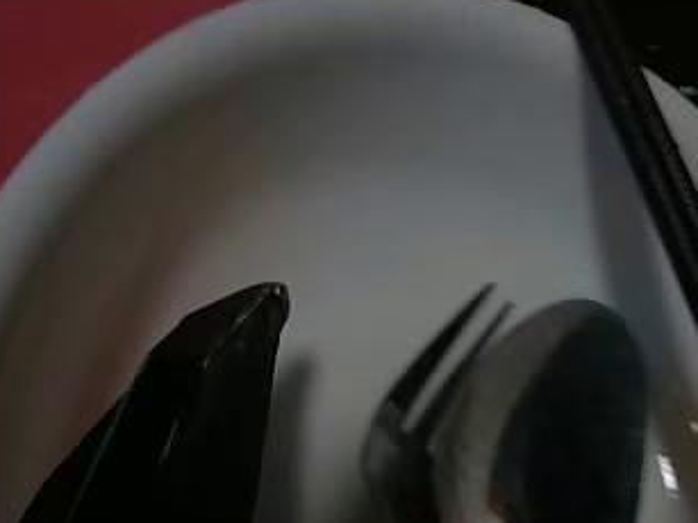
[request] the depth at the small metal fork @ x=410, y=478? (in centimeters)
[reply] Approx. 13.5 centimetres.
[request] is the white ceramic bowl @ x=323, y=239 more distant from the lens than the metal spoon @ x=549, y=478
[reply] Yes.
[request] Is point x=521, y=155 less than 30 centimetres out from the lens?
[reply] Yes.
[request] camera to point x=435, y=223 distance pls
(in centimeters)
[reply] Approx. 16.9 centimetres.
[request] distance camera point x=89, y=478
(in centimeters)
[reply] Approx. 8.0 centimetres.
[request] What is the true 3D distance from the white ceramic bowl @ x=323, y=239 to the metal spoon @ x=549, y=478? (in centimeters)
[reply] Approx. 5.7 centimetres.
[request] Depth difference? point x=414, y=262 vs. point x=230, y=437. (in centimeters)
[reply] Approx. 7.1 centimetres.
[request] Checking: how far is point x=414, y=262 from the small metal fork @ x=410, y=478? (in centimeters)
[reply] Approx. 4.5 centimetres.
